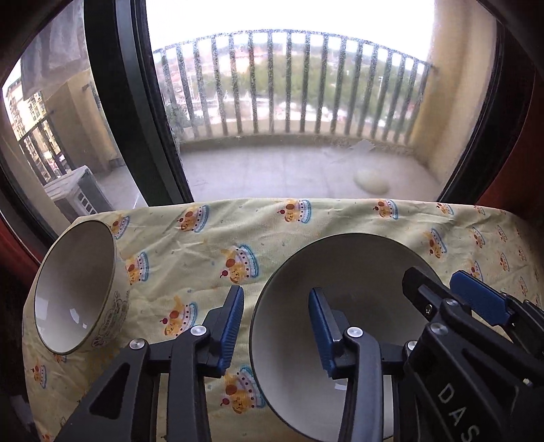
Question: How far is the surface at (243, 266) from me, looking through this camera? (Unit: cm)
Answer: I'd estimate 19.2 cm.

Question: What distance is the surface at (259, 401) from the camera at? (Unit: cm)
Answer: Depth: 12.3 cm.

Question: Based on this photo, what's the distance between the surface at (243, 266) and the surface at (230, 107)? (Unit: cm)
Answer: roughly 30.9 cm

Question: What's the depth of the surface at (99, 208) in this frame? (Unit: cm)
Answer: 104.3 cm from the camera.

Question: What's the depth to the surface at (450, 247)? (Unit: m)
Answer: Approximately 0.201 m.

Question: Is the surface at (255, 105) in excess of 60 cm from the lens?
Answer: no

